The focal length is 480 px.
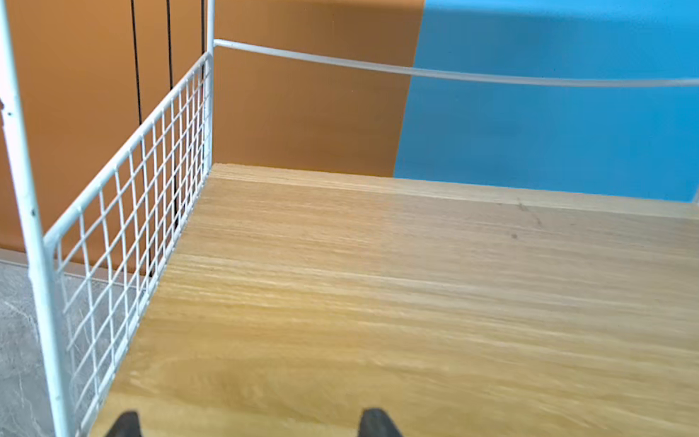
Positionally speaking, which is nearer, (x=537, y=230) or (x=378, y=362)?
(x=378, y=362)

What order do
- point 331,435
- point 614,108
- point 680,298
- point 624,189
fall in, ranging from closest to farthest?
1. point 331,435
2. point 680,298
3. point 614,108
4. point 624,189

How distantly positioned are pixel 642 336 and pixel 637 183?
0.331 metres

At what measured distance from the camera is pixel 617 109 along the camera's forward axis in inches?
18.67

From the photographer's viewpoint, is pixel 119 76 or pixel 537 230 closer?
pixel 537 230

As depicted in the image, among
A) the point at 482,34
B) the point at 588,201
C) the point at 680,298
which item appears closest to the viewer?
the point at 680,298

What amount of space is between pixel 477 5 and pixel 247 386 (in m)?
0.369

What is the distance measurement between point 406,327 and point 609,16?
35.2 centimetres

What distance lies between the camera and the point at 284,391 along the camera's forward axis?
173 millimetres

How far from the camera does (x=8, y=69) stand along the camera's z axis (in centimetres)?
8.3

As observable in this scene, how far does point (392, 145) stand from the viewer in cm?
49.3

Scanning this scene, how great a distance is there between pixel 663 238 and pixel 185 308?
0.813 ft

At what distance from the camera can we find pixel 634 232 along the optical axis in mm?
292

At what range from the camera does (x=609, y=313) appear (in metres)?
0.235

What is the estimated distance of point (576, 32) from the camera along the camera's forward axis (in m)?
0.436

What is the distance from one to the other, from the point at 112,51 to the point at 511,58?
38.2cm

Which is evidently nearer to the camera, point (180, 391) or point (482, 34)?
point (180, 391)

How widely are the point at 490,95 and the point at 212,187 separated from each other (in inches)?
11.64

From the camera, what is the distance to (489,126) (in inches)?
18.98

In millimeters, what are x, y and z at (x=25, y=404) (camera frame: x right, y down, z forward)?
(-295, 160, 404)

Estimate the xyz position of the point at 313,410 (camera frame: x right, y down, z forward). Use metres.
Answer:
(-0.014, 0.059, 0.169)

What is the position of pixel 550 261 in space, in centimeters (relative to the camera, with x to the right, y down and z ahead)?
(9.3, 1.7, 25.9)

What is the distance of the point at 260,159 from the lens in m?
0.503
